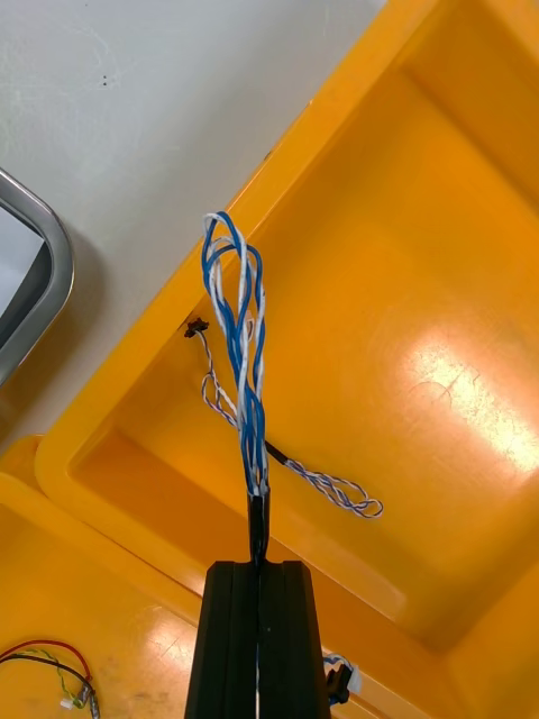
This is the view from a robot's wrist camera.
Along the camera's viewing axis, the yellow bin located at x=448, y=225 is 26.3 cm out.
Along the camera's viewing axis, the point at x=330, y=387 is 27.7 cm out.
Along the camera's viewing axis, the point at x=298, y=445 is 28.3 cm out.
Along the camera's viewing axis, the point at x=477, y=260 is 26.9 cm out.
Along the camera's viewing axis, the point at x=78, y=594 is 29.2 cm out.
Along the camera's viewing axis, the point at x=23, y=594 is 28.8 cm out.
